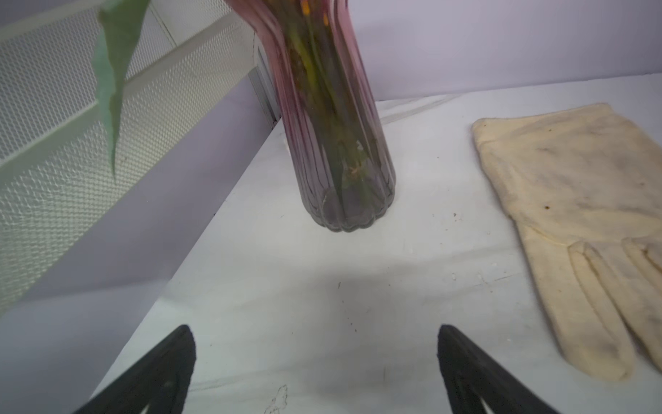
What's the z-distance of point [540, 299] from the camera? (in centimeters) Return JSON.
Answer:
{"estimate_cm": 18.3}
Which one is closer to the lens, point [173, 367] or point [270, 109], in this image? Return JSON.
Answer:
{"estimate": "point [173, 367]"}
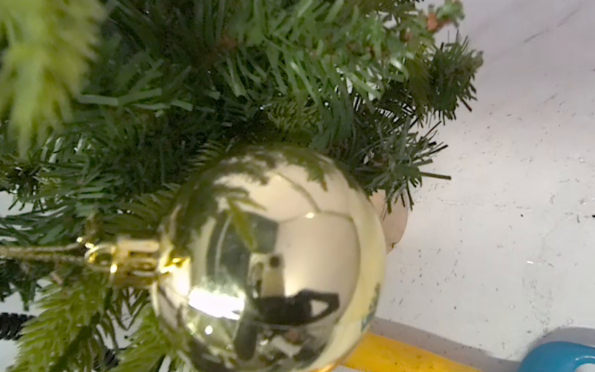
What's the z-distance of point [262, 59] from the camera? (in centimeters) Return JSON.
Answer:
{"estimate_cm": 16.9}
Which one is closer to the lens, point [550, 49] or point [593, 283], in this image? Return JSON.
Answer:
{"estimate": "point [593, 283]"}
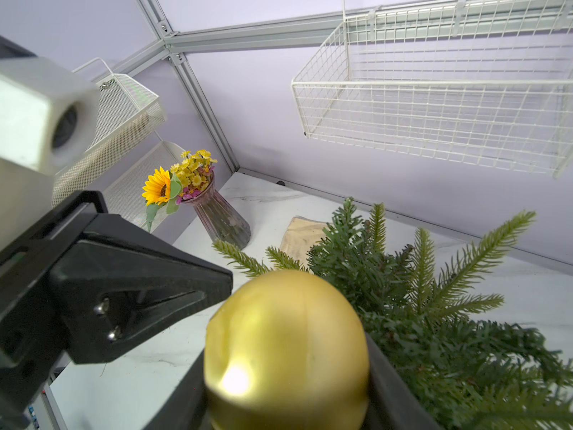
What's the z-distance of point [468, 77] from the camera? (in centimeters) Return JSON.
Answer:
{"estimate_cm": 33.8}
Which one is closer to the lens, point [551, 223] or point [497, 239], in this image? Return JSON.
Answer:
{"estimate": "point [497, 239]"}
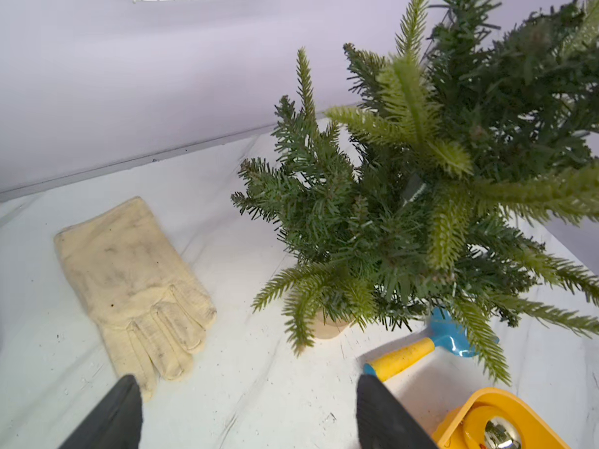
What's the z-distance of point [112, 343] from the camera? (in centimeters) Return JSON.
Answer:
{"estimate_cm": 37.5}
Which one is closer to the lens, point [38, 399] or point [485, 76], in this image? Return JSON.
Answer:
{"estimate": "point [485, 76]"}
